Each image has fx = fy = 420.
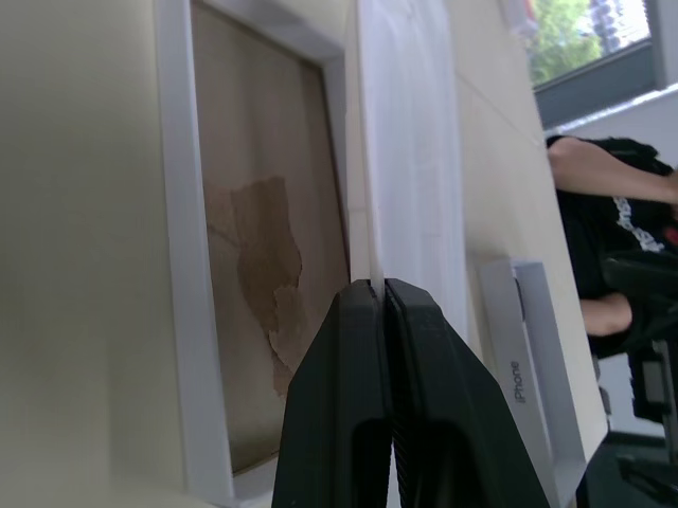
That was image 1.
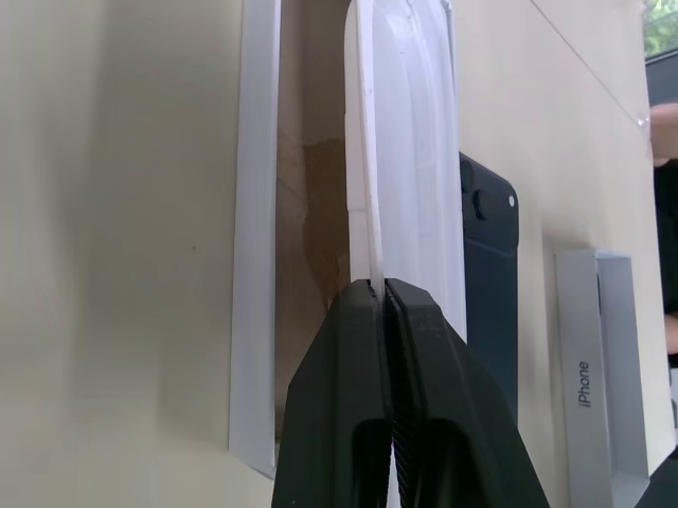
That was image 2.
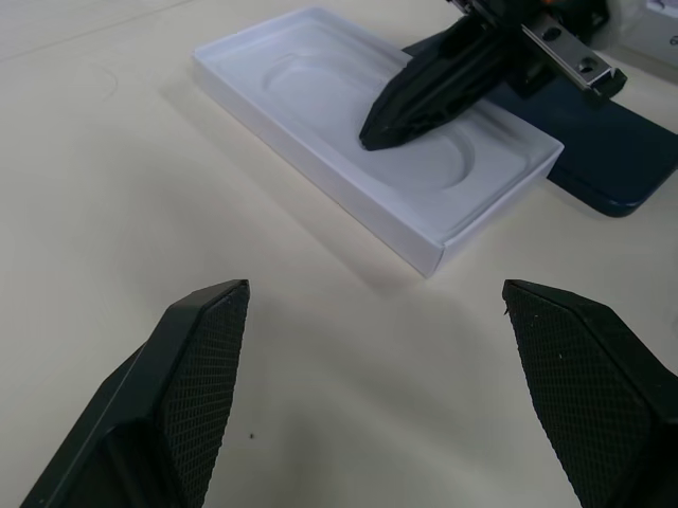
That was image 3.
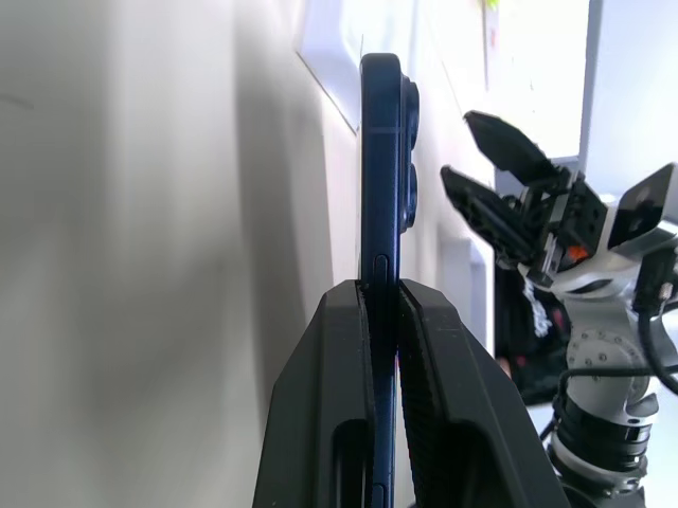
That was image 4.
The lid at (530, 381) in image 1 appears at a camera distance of 302mm.
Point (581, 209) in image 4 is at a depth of 231mm.
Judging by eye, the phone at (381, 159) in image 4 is 97mm from the camera.
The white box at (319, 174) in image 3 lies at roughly 182mm from the camera.
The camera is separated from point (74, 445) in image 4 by 84mm.
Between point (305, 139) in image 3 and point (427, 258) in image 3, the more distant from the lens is point (305, 139) in image 3.
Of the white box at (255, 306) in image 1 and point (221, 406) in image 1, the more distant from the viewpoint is the white box at (255, 306) in image 1.
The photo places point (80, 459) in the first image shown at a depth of 100mm.
